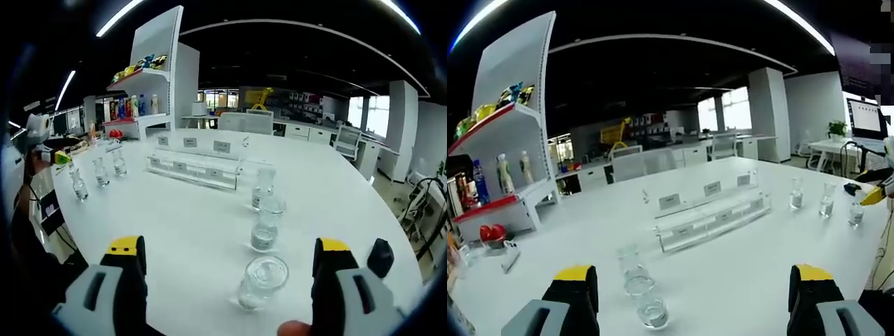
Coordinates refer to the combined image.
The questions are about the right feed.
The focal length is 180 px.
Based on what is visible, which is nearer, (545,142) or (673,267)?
(673,267)

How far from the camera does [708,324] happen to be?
0.170 metres

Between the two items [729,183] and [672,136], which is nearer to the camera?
[729,183]

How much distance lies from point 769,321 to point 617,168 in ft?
3.877

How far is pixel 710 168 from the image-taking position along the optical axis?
1.117 metres

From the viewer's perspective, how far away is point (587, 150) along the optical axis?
15.574 ft

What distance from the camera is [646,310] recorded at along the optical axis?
0.167 m

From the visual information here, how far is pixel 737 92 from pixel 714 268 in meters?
5.740

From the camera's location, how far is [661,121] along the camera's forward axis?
5.297 m

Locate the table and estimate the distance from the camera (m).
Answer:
(754, 263), 0.274 m

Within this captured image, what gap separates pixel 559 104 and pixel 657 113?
3.156 metres

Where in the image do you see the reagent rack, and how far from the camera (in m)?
(712, 217), 0.398 m

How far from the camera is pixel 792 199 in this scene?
1.426 feet

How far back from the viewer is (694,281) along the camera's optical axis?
0.879 ft

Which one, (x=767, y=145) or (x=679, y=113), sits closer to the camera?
(x=767, y=145)

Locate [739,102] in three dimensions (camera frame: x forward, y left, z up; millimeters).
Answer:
(5005, -2102, 2142)

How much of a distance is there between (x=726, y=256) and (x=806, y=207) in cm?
32.7

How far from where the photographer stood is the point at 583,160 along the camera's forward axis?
4.427m

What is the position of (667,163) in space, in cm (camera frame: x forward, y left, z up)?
(131.6, 2.2, 3.4)
